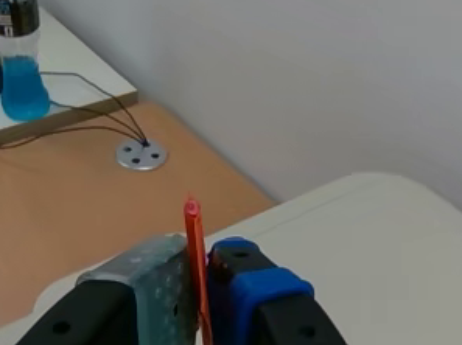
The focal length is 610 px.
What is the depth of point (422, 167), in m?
0.641
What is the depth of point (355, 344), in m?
0.425
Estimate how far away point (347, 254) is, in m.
0.486
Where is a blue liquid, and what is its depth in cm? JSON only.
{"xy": [25, 95], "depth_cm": 89.7}
